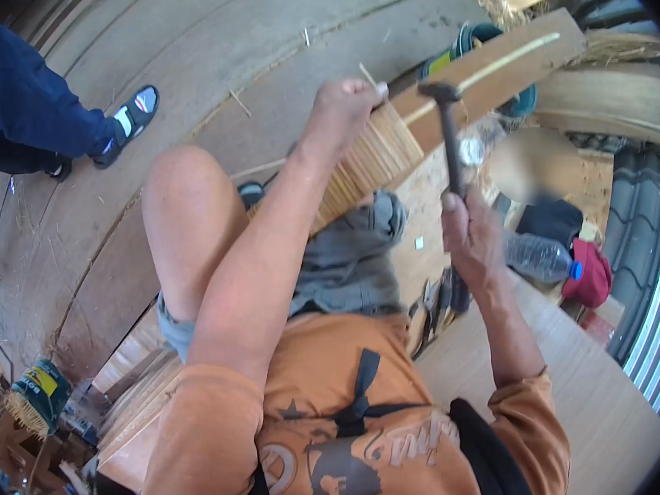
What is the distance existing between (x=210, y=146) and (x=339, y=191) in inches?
20.43

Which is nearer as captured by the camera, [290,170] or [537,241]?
[290,170]

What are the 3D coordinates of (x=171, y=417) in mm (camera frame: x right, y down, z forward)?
(-120, 133, 142)

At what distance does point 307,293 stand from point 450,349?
424 millimetres

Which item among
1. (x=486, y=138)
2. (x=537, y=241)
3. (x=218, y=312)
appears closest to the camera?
(x=218, y=312)

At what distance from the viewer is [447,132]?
19.5 cm

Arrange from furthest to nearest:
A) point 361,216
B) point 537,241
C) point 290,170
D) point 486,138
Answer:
point 486,138, point 537,241, point 361,216, point 290,170

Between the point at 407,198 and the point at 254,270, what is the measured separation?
0.373 meters

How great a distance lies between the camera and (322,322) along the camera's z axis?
1.028 ft

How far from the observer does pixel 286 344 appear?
0.908 feet

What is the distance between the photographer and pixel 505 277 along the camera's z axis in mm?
234

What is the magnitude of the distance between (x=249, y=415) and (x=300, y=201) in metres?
0.190

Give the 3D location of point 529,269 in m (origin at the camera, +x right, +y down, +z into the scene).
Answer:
(0.398, 0.045, 0.408)

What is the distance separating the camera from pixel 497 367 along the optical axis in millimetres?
278

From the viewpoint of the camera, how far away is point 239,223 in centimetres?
27.1

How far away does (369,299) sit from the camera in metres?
0.334

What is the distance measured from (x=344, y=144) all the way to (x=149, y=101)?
0.675m

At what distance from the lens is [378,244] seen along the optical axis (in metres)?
0.338

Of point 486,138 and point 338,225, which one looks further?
point 486,138

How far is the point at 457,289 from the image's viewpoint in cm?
30.5

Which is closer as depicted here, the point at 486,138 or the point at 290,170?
the point at 290,170

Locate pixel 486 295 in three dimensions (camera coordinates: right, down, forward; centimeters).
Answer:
(16.8, 5.2, 24.1)

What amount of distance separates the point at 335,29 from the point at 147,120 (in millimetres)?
658
